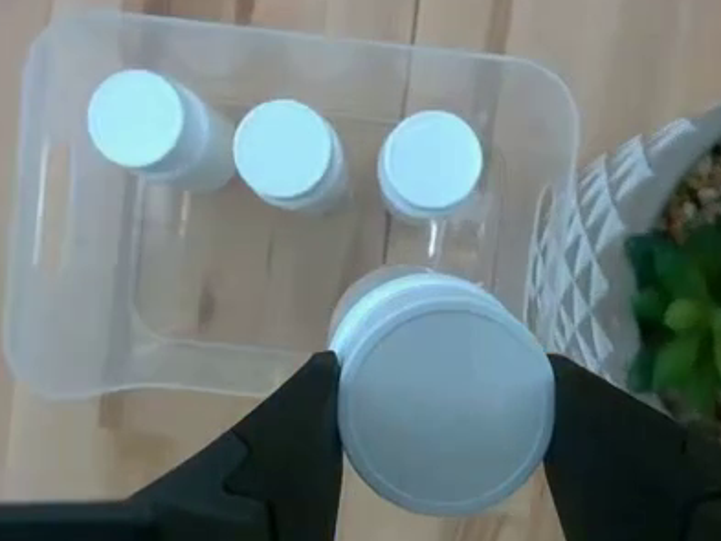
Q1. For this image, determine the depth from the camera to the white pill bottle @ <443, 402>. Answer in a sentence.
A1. Its depth is about 8.8 cm.

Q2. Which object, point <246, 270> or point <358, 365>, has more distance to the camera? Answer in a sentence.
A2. Point <246, 270> is deeper.

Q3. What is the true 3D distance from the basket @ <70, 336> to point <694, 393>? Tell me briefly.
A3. Just about 27.7 cm.

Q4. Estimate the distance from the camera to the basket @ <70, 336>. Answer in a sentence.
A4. I'd say 30.2 cm.

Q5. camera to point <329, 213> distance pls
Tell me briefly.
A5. Roughly 29.8 cm from the viewpoint.

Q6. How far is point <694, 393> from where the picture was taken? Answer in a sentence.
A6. That's 15.7 cm.

